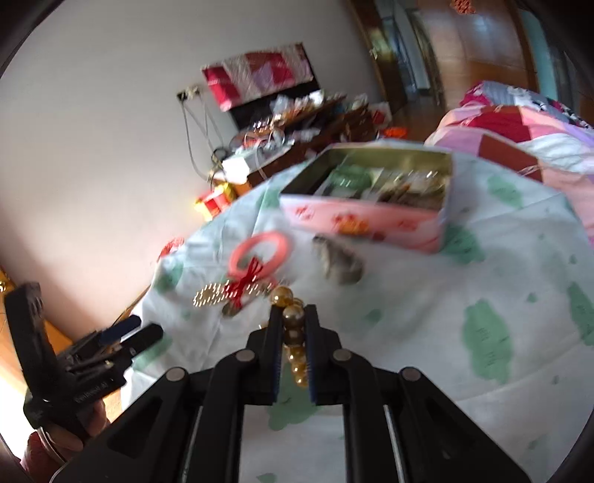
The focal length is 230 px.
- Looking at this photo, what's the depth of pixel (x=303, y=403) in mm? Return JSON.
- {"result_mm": 136}
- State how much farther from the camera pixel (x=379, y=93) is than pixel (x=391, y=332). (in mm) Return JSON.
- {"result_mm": 2107}
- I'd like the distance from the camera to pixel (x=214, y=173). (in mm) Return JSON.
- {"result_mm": 1389}
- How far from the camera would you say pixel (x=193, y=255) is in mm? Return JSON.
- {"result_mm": 322}
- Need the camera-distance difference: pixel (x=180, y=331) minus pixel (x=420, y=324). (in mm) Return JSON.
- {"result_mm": 77}
